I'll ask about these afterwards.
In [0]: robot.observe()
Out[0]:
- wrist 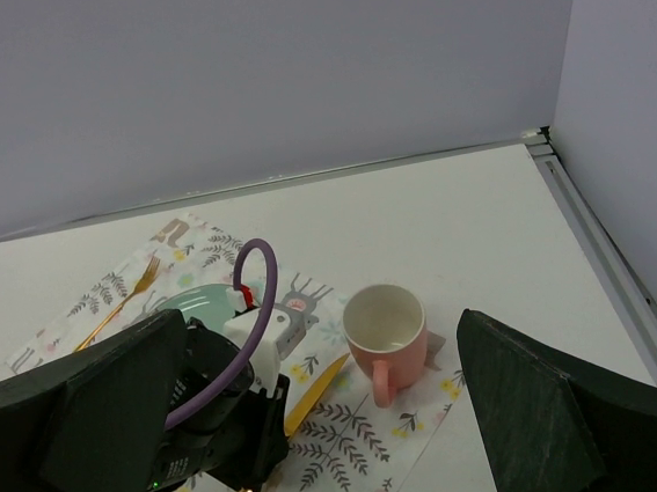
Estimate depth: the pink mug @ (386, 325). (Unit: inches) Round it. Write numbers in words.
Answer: Twenty inches
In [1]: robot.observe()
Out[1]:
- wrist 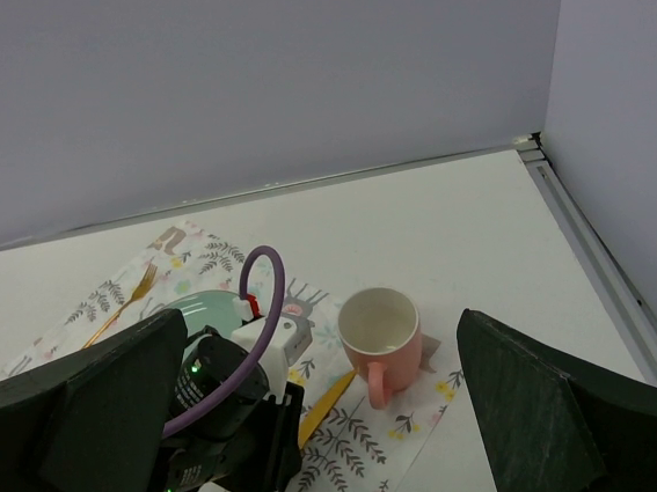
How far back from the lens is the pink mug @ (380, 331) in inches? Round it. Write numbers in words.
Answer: Twenty inches
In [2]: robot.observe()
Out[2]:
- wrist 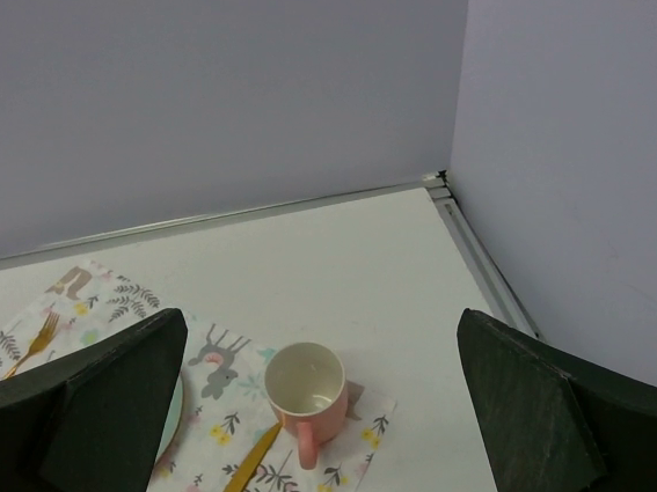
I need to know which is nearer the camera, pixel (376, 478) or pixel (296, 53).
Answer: Pixel (376, 478)
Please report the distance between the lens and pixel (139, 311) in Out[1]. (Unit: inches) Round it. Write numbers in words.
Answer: Twenty-six inches
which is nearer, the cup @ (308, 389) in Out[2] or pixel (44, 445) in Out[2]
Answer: Pixel (44, 445) in Out[2]
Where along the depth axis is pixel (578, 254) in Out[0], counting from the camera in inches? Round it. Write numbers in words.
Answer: Twenty-two inches
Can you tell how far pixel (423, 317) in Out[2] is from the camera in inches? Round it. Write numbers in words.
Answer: Twenty-three inches
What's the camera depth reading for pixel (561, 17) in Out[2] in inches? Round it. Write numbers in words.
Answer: Eighteen inches
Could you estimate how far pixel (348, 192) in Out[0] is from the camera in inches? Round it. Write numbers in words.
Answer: Twenty-nine inches
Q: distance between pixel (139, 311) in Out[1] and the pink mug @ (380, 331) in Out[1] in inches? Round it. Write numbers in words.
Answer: Fifteen inches
